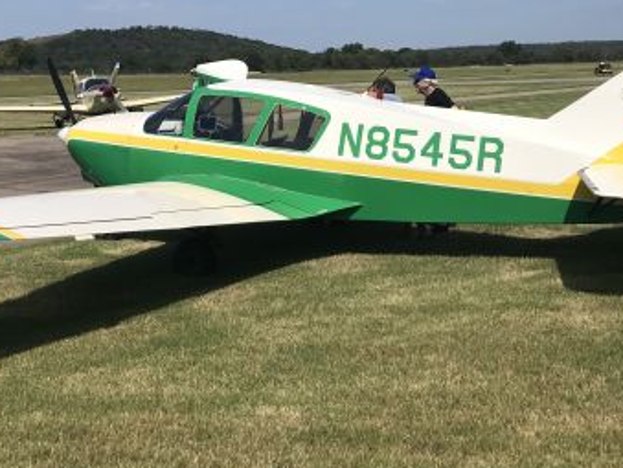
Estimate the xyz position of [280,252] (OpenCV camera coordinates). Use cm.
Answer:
(-37, 21, 975)

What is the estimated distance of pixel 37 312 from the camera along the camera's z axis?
25.4 feet

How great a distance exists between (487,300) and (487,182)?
135cm

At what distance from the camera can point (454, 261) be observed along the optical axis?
349 inches

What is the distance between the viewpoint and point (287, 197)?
8849 mm

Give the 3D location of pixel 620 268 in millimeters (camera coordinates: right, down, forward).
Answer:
(3074, 345, 8073)

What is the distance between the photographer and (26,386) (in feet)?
19.2

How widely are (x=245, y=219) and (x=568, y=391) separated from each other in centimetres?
383

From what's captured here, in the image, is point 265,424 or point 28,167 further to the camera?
point 28,167

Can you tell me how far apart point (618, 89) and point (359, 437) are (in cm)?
488

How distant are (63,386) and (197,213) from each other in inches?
100

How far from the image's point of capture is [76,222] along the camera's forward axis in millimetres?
6921

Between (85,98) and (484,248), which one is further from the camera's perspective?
(85,98)

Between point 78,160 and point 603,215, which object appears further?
point 78,160

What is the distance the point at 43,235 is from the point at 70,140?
3.76 m

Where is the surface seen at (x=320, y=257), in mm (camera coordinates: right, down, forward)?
(107, 269, 9355)

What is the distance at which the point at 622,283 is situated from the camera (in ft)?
25.0

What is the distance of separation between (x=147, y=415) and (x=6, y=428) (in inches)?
33.9

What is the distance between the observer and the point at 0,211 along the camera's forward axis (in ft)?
22.3

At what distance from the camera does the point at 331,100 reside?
904cm

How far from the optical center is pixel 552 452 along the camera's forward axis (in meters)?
4.55

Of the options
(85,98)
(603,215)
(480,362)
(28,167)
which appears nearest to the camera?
(480,362)

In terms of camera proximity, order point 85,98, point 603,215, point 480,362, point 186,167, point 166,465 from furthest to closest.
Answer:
point 85,98 > point 186,167 > point 603,215 > point 480,362 > point 166,465
